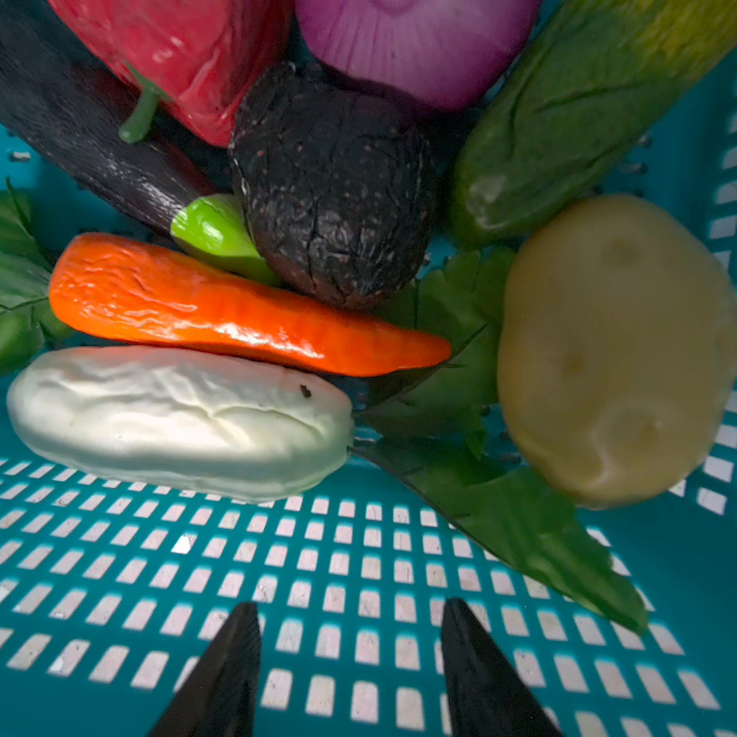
**Question:** how far is the red pepper at pixel (185, 51) off the gripper centerline, left or right?
(A) 1.6 inches left
(B) 1.6 inches right
**Answer:** A

**Question:** What distance along the pointing axis separates the jaws from the orange carrot at pixel (242, 312)?
(A) 2.1 inches
(B) 2.9 inches
**Answer:** B

**Question:** Is the orange carrot at pixel (242, 312) within 1.2 inches of the gripper's line of approach?
(A) No
(B) Yes
**Answer:** A

**Question:** Am I, at my fingertips, closer than 10 inches to the long eggplant at pixel (50, 95)?
(A) No
(B) Yes
**Answer:** B

**Question:** In the eye-in-hand camera, how far vertically is the red pepper at pixel (185, 51) from the gripper's approach line?
(A) 4.4 inches down
(B) 4.4 inches up
**Answer:** B

**Question:** sideways offset the white radish at pixel (179, 421) vs gripper
(A) 2.0 inches left
(B) 2.0 inches right
**Answer:** A

**Question:** in gripper frame, up/down to the white radish at pixel (179, 421) (inches)?
**Answer:** 0.7 inches up

